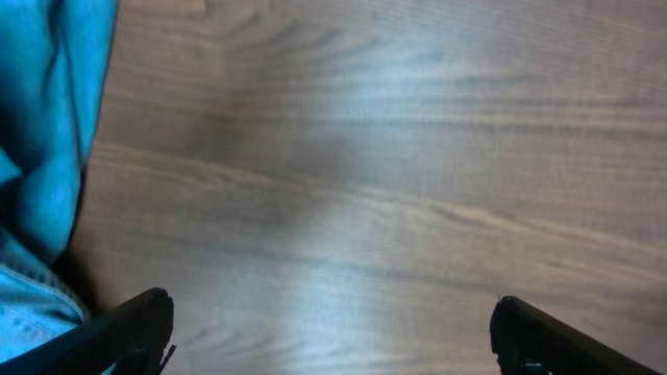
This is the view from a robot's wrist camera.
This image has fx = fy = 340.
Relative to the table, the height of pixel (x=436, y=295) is 0.0 cm.
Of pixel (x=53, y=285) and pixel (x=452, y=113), pixel (x=53, y=285) is higher.
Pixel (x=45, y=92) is 2.3 cm above the table.
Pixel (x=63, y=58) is 1.7 cm above the table.
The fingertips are 20.0 cm off the table.
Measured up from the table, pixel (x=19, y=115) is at 2.9 cm.
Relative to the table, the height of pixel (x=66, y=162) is 2.2 cm.
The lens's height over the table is 28.3 cm.
